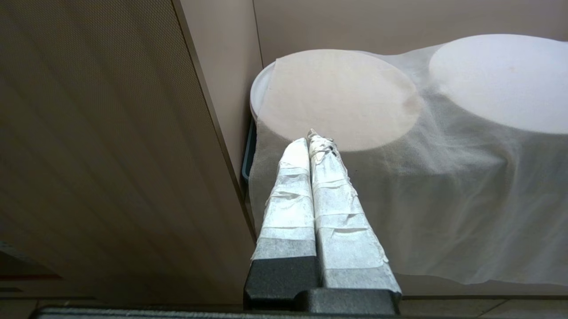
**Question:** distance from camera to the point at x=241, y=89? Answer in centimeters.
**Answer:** 39.0 cm

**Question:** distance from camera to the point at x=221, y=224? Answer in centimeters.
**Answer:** 40.9 cm

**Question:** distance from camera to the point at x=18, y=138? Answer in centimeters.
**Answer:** 29.5 cm

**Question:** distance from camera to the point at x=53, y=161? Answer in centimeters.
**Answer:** 31.9 cm

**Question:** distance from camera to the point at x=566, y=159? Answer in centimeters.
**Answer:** 33.0 cm

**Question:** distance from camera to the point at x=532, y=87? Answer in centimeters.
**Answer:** 37.5 cm

